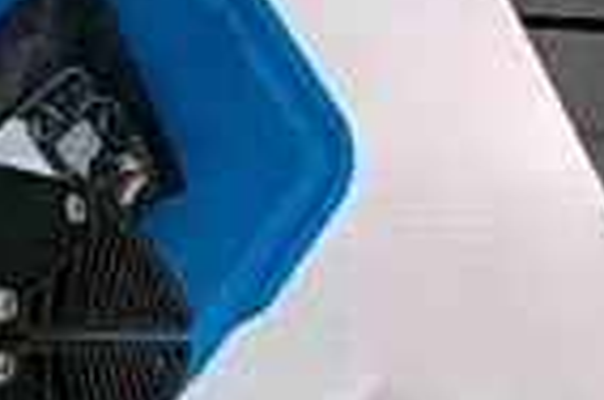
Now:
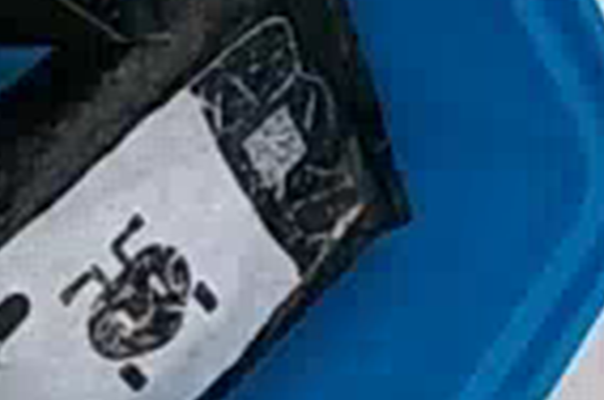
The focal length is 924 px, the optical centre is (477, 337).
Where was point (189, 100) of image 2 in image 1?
[15, 124]
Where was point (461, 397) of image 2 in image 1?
[212, 310]
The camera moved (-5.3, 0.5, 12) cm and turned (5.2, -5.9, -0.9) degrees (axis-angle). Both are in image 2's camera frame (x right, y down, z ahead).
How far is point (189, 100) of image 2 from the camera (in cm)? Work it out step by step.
In image 1: (15, 124)
Lens distortion: small
Without the rotation = (15, 124) rotated by (-5.2, 5.9, 0.9) degrees = (137, 212)
Parallax in y = 212 − 100 = 112 px
Pixels from centre = 212 − 337 = -125 px
Depth = (focal length × move down − pixels from centre × move ahead) ÷ parallax = (924 × 0.5 − (-125) × 12) ÷ 112 = (462 − (-1500)) ÷ 112 = 1962 ÷ 112 = 17.5 cm
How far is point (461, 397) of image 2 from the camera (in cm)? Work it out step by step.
In image 1: (212, 310)
Lens distortion: small
Without the rotation = (212, 310) rotated by (-5.2, 5.9, 0.9) degrees = (312, 390)
Parallax in x = 312 − 461 = -149 px
Pixels from centre = 312 − 477 = -165 px
Depth = (focal length × move right − pixels from centre × move ahead) ÷ parallax = (924 × (-5.3) − (-165) × 12) ÷ (-149) = (-4897.2 − (-1980)) ÷ (-149) = -2917.2 ÷ (-149) = 19.6 cm
